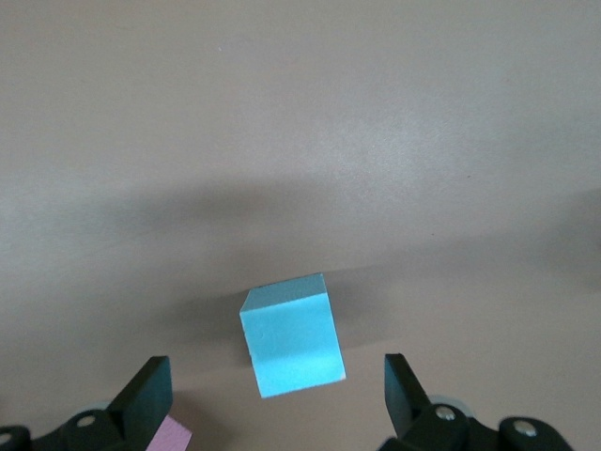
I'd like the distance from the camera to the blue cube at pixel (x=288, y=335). roughly 9.3 in
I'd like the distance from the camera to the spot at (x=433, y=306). roughly 11.6 in
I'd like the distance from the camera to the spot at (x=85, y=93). roughly 10.9 in
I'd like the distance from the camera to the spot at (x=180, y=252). roughly 11.4 in
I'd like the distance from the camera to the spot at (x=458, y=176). roughly 11.2 in
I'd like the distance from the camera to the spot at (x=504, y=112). roughly 11.0 in
